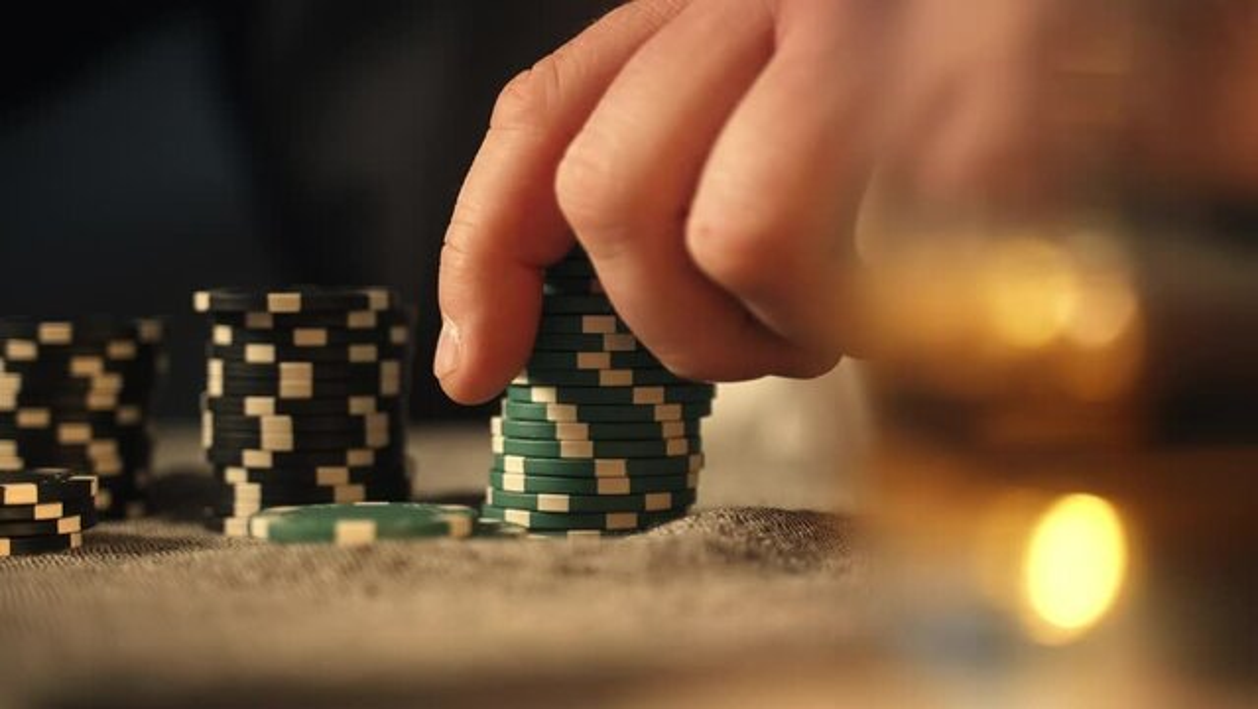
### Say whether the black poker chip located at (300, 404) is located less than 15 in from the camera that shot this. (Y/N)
N

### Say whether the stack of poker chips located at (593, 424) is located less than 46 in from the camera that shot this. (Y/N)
Y

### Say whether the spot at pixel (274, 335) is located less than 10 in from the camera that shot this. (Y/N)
N

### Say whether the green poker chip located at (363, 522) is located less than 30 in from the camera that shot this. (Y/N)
Y

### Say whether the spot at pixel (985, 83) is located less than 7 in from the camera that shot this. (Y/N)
N

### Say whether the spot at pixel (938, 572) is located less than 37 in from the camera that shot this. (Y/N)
Y

